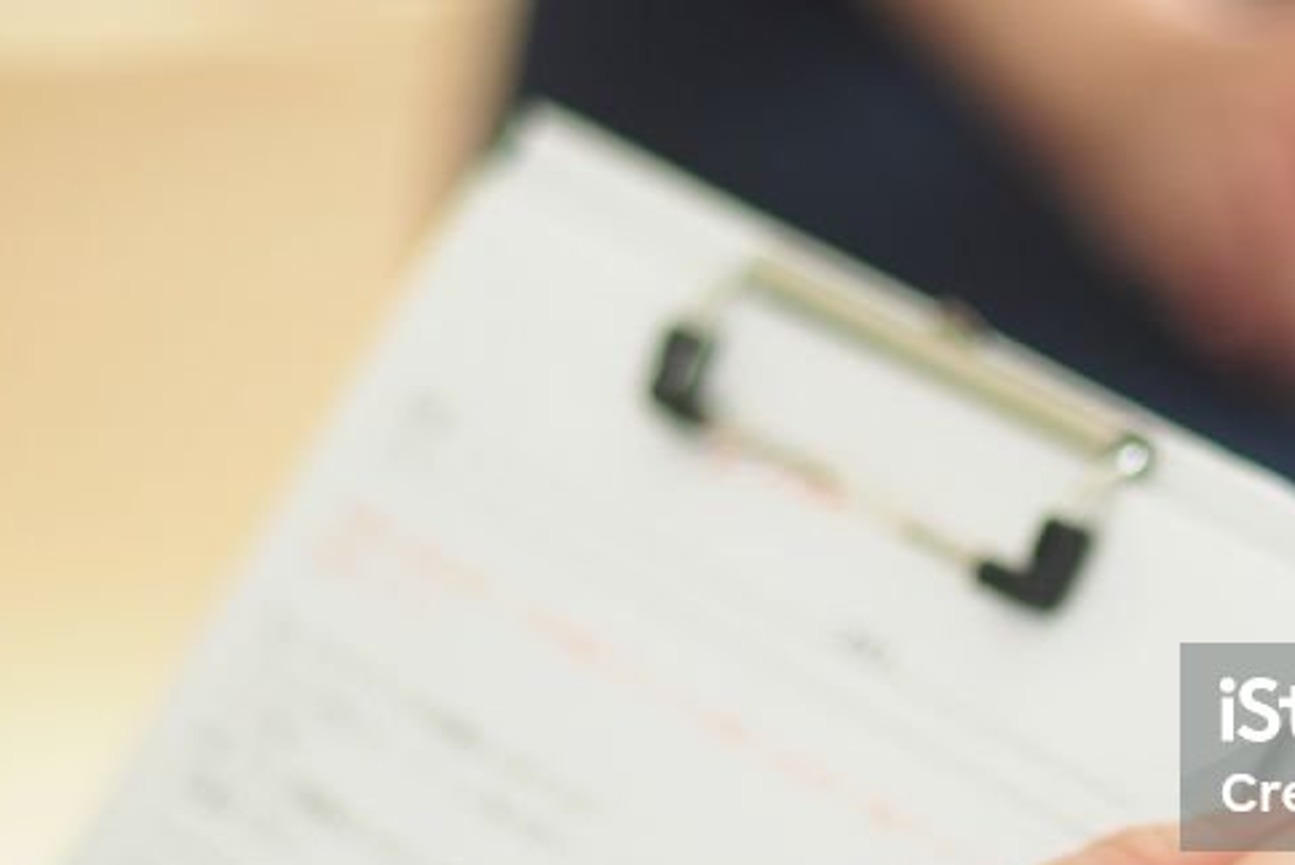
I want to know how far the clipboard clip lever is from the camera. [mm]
about 601 millimetres

